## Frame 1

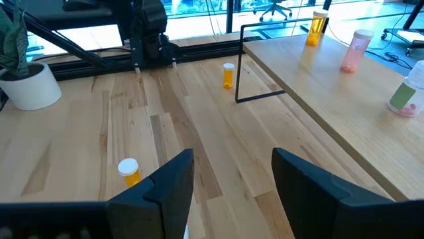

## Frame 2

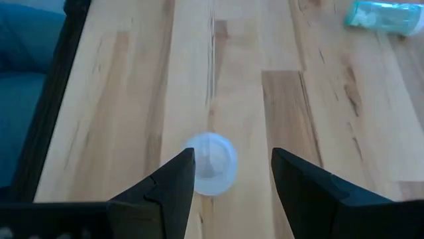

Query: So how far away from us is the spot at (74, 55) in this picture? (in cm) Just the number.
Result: 21.1
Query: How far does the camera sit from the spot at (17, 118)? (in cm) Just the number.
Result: 33.2
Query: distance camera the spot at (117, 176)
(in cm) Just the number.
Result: 17.0
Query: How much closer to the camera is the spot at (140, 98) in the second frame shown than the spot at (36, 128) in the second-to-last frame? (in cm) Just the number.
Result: 24.3
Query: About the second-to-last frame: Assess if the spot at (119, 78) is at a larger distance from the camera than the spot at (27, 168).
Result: Yes.
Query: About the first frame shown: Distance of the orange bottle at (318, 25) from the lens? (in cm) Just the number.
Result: 39.0
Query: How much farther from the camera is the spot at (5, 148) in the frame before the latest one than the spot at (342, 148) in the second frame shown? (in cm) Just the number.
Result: 22.3
